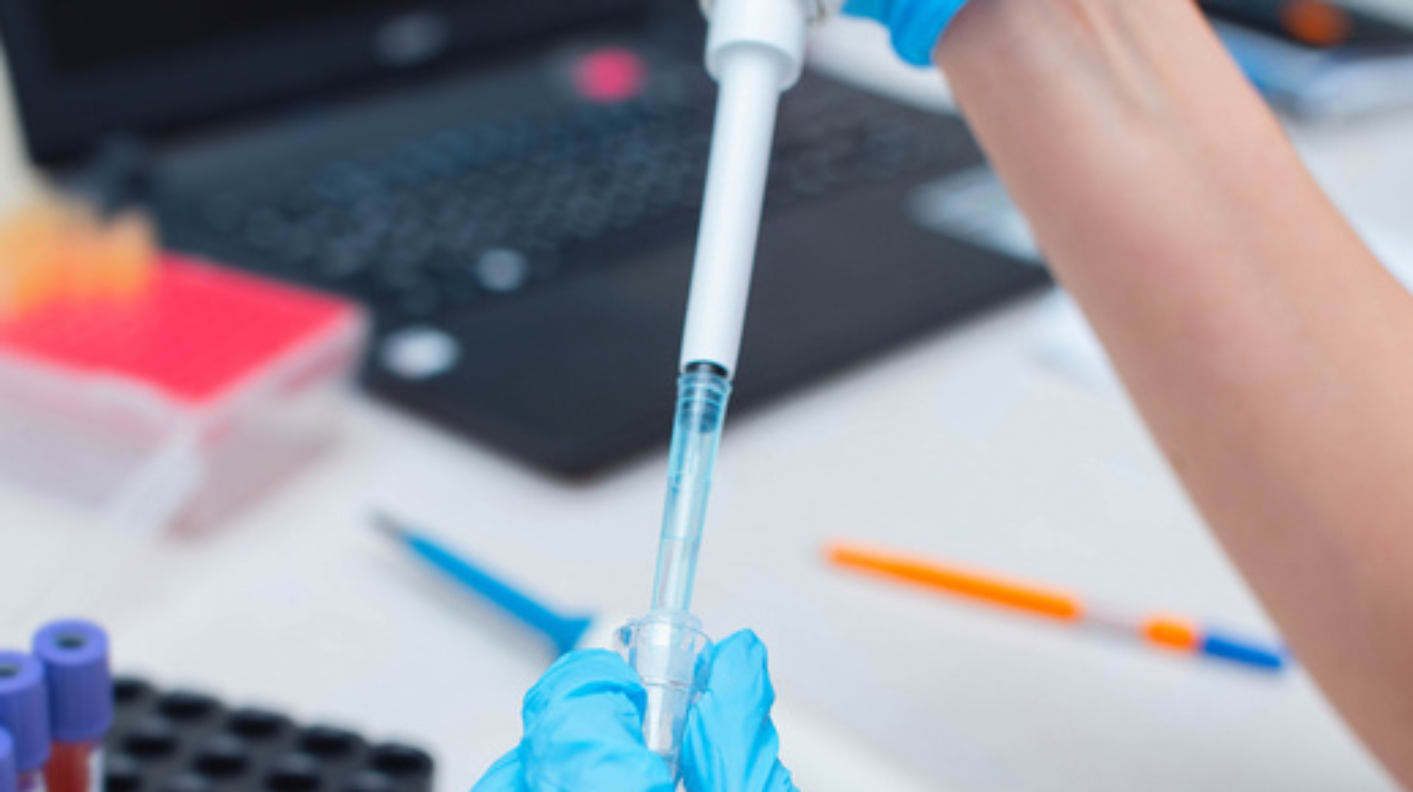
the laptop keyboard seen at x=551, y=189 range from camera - 104 centimetres
